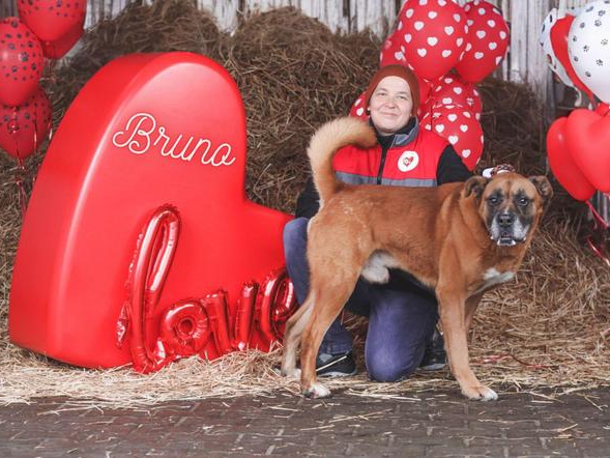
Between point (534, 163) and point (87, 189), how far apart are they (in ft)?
10.00

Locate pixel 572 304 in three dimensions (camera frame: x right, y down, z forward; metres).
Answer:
(1.40, 0.39, 5.48)

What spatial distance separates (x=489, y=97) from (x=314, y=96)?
115 centimetres

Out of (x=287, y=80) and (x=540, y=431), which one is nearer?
(x=540, y=431)

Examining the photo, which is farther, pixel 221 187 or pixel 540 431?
pixel 221 187

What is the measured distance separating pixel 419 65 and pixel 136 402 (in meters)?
2.09

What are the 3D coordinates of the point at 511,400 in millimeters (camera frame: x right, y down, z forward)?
(771, 641, 3907)

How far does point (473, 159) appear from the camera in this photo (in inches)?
203

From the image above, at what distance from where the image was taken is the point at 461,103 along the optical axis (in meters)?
5.20

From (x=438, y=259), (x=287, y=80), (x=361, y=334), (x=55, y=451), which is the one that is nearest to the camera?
(x=55, y=451)

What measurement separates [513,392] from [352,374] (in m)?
0.73

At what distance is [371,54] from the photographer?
254 inches

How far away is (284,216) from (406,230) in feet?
2.71

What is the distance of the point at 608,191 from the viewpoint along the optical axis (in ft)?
14.6

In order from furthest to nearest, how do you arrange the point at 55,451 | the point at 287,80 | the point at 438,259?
the point at 287,80 → the point at 438,259 → the point at 55,451

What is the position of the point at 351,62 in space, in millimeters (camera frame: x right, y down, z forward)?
(282, -1006, 6330)

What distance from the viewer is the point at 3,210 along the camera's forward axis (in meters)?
5.90

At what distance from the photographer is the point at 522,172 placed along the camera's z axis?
620cm

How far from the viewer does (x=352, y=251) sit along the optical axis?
4.12m

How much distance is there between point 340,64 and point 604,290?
204 cm

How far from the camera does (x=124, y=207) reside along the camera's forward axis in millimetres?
4339

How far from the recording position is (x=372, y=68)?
634 cm

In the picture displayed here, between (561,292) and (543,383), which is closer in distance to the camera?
(543,383)
